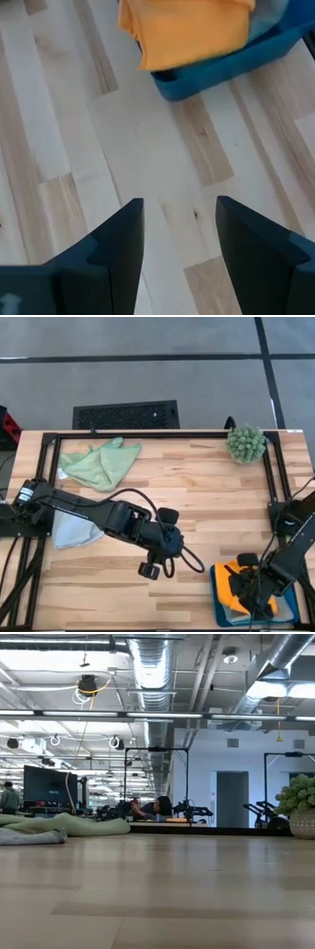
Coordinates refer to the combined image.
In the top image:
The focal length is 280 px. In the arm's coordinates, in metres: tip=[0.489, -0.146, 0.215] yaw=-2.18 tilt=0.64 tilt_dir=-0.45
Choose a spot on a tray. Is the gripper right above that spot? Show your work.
Tray: at (246, 60)
Spot straight below the gripper: (185, 231)
Error right in the image ≈ 0.072 m
Error up in the image ≈ 0.175 m
Image right, in the arm's axes = (cos(yaw), sin(yaw)) = (cos(-2.18), sin(-2.18)) = (-0.572, -0.820)
Image up, in the arm's axes = (-sin(yaw), cos(yaw)) = (0.820, -0.572)
Move = error right * image right + error up * image up = 0.072 * (-0.572, -0.820) + 0.175 * (0.820, -0.572) = (0.102, -0.159) m
New position = tip + move = (0.489, -0.146) + (0.102, -0.159) = (0.591, -0.305) m
Length of the move = sqrt(0.102^2 + (-0.159)^2) = 0.189 m
Lined up (within 0.02 m)? 0.189 >= 0.02, so no
